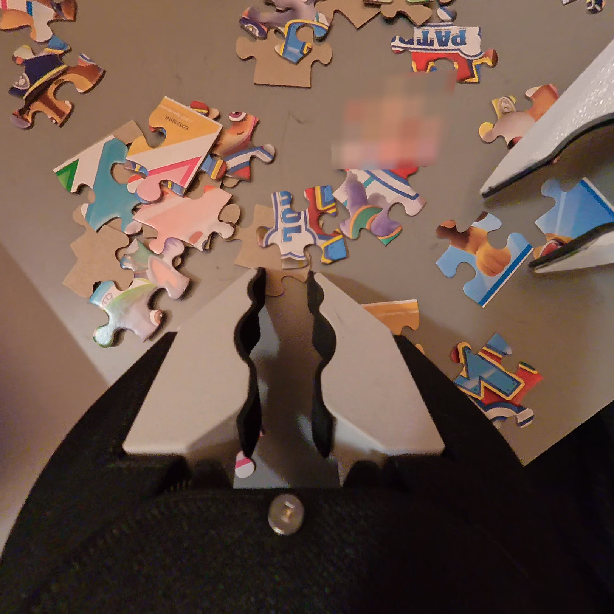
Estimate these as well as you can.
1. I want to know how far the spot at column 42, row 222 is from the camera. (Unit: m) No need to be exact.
0.15m.
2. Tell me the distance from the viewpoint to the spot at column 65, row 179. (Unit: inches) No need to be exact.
6in, roughly.
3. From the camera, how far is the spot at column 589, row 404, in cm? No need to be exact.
Its depth is about 16cm.
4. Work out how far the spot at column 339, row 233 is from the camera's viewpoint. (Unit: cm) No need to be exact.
The spot at column 339, row 233 sits about 16cm away.
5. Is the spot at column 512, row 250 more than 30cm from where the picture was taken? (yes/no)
no
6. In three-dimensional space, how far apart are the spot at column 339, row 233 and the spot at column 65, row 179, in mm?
Roughly 141mm.
